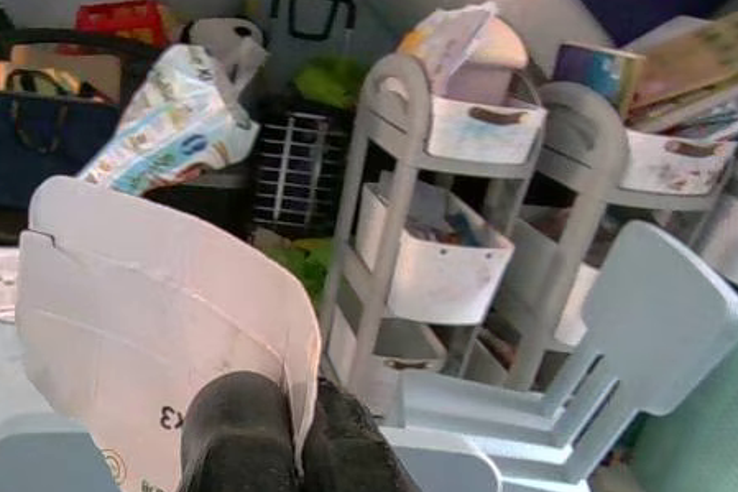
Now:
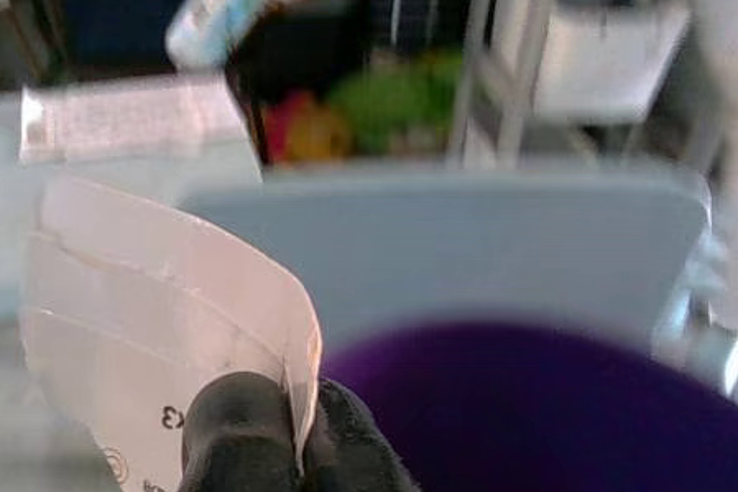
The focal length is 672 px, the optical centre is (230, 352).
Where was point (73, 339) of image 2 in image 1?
moved
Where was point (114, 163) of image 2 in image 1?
out of view
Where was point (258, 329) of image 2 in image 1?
moved
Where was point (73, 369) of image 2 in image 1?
moved
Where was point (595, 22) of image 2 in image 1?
[437, 245]
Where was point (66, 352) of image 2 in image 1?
moved
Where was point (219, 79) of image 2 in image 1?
hidden
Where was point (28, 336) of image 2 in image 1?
moved
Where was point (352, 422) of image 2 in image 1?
on the gripper
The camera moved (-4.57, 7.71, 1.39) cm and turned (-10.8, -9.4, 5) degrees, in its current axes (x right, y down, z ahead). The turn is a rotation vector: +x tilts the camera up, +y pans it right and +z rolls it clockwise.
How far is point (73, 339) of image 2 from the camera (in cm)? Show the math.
In image 1: it moved, so can't triangulate
Depth ≈ 13.8 cm
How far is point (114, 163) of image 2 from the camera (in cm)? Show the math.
In image 1: out of view, so can't triangulate
Depth ≈ 89.6 cm
